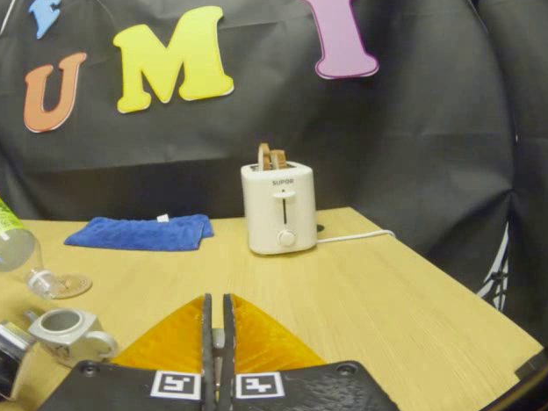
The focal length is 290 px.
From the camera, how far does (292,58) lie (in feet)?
1.912

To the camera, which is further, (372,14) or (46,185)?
(46,185)

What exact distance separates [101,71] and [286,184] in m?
0.713

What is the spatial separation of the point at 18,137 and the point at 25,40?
1.719 feet

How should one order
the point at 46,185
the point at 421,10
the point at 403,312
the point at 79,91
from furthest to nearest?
the point at 46,185 → the point at 79,91 → the point at 421,10 → the point at 403,312

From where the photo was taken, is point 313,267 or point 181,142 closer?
point 313,267

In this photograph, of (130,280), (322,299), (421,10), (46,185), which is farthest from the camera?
(46,185)

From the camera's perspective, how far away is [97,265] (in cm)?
43.8

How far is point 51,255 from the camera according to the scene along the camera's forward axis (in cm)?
45.6

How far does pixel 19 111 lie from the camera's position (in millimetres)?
665

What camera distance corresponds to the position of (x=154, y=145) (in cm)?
68.0

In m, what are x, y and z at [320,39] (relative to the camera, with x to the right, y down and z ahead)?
(0.130, -0.436, 0.552)

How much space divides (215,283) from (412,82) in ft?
2.124

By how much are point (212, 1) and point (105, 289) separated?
840mm

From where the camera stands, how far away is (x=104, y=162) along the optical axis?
2.263 feet

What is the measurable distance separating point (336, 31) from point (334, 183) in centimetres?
42.8

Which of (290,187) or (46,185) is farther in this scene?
(46,185)

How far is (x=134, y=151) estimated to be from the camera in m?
0.685

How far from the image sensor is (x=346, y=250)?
0.480 meters

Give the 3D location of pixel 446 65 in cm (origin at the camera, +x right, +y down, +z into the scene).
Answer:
(46.5, -37.0, 52.4)

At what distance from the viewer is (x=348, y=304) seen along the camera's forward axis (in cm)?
31.5

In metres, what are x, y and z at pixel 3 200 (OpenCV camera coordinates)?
(-1.069, 0.022, 0.732)

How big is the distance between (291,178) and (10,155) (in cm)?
104.9
